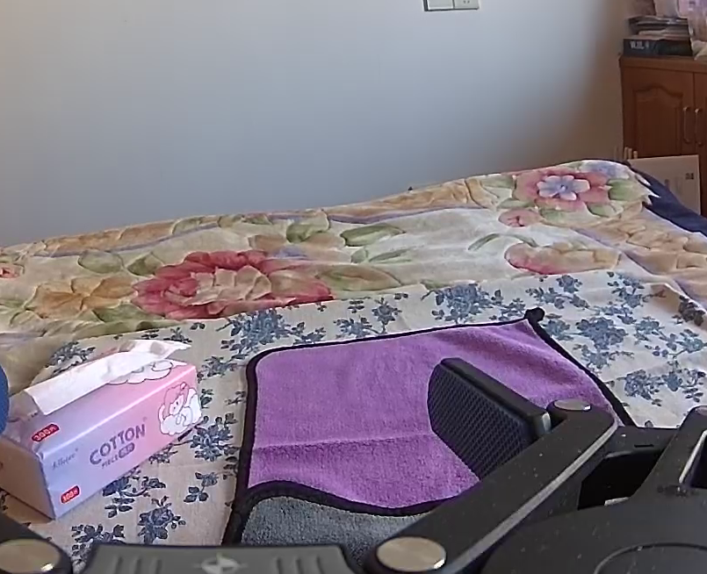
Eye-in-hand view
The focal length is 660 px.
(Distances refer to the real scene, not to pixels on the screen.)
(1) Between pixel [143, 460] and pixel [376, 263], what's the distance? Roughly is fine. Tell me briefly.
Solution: The distance is about 54 cm.
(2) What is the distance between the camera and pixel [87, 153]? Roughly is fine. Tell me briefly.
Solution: It's about 170 cm away.
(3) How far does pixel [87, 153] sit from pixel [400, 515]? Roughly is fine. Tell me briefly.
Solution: It's about 162 cm.
